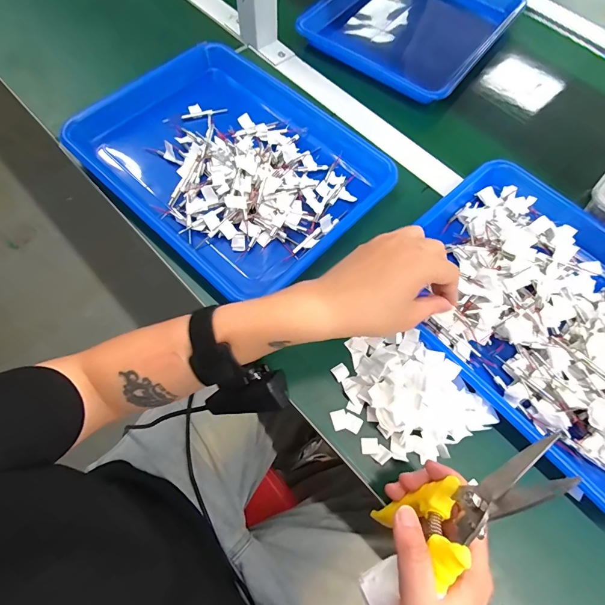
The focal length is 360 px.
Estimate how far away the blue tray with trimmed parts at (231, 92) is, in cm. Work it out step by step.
Opposite edges: (133, 81), (321, 256)
Physical size: about 31.0 cm
Size in the image = sqrt((321 - 133)^2 + (256 - 81)^2) = 257 px
Depth = focal length * physical size / size in the image = 360 * 31.0 / 257 = 43.4 cm
